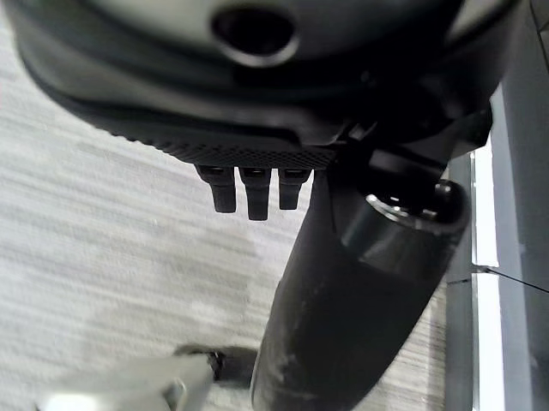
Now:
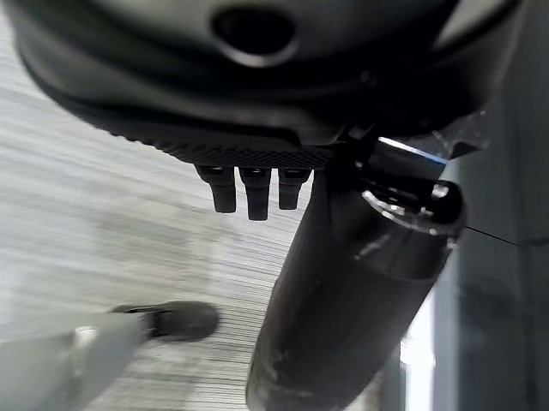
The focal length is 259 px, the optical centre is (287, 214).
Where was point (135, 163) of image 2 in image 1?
[189, 206]
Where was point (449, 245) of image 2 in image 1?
on the gripper
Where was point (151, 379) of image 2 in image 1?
out of view
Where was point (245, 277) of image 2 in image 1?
hidden
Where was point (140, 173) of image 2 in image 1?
[193, 215]
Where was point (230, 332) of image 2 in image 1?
hidden
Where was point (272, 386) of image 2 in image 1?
on the gripper
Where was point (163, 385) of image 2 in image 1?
out of view
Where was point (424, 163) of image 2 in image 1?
on the gripper
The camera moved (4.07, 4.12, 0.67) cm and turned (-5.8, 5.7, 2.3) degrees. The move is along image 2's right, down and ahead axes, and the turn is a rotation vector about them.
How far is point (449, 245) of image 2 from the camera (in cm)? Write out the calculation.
Match in image 1: it moves with the camera, so can't triangulate
Depth ≈ 6.6 cm
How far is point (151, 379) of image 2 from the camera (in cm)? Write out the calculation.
Match in image 1: out of view, so can't triangulate
Depth ≈ 47.2 cm
